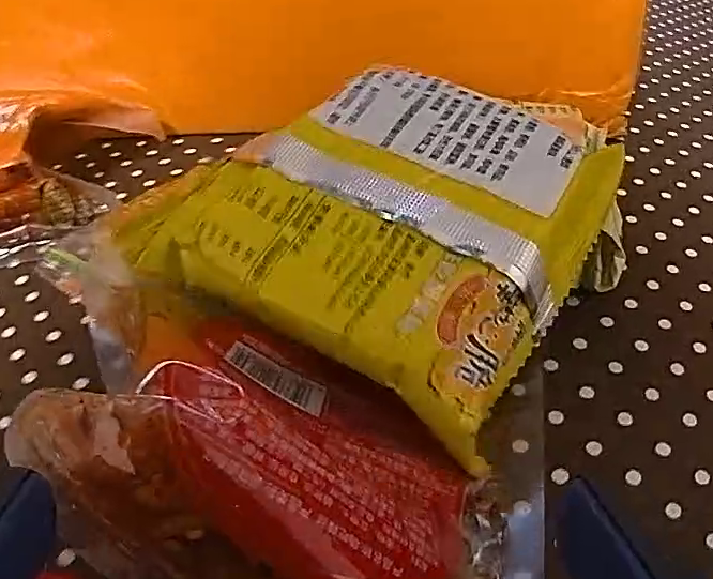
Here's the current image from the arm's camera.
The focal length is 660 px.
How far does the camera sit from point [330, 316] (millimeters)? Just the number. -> 124
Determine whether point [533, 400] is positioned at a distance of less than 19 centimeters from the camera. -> yes
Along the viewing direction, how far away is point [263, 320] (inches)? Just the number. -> 5.2
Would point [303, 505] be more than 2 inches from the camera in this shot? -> yes
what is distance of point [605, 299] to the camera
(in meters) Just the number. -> 0.173
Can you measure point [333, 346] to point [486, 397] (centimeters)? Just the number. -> 3.0
